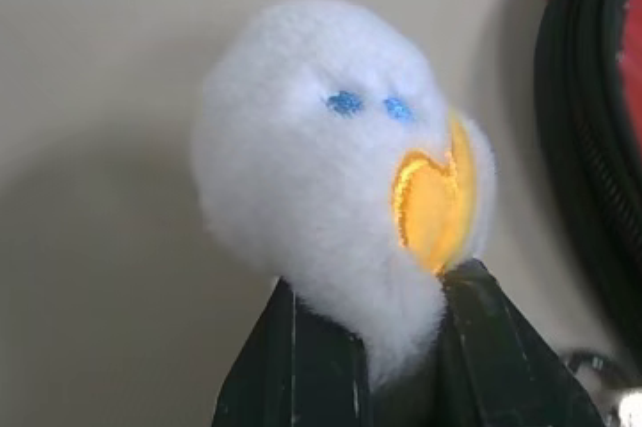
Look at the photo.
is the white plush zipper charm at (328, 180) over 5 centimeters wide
nope

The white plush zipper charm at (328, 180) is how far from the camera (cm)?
about 7.5 centimeters

